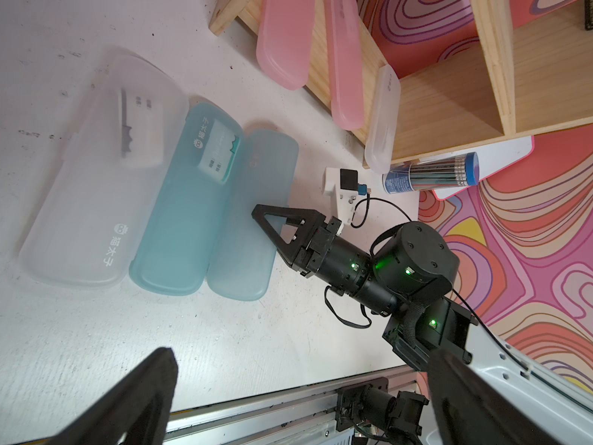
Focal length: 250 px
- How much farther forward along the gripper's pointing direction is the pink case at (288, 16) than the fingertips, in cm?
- 33.3 cm
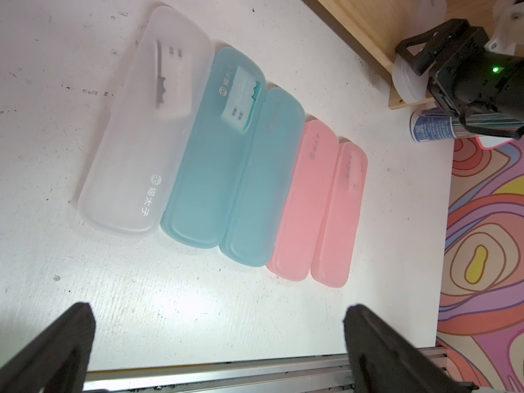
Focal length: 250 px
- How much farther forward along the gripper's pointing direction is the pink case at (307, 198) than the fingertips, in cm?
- 25.5 cm
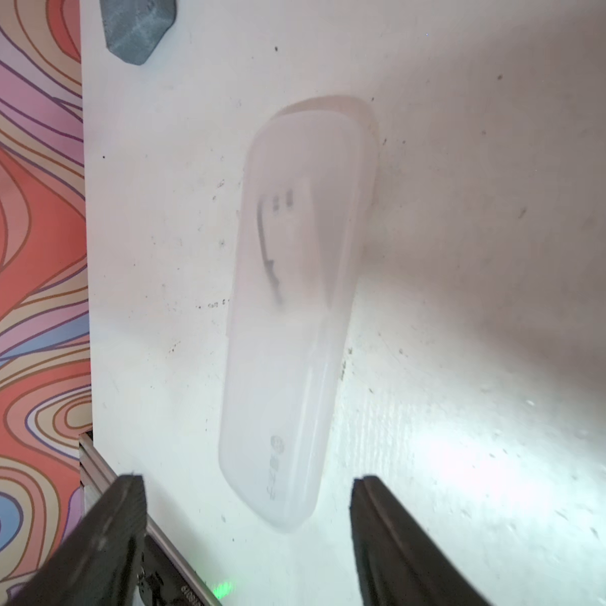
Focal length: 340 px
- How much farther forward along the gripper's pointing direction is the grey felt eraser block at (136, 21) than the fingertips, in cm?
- 25.9 cm
